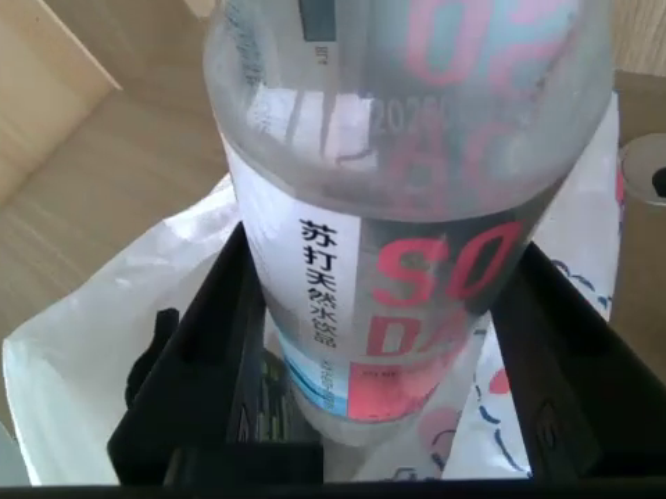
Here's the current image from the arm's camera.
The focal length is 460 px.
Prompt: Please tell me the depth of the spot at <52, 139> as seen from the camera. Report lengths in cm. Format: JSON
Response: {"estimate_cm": 53.6}

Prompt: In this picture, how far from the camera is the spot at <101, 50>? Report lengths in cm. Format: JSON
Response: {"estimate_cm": 51.6}

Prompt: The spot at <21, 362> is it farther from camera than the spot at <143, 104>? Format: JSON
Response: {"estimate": false}

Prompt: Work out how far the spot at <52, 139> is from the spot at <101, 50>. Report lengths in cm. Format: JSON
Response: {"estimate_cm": 12.1}

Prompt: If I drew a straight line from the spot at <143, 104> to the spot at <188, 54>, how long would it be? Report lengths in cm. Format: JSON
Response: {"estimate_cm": 8.9}

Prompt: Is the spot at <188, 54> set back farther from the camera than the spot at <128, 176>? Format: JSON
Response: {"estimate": true}

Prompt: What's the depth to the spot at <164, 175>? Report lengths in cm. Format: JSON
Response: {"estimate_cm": 48.1}

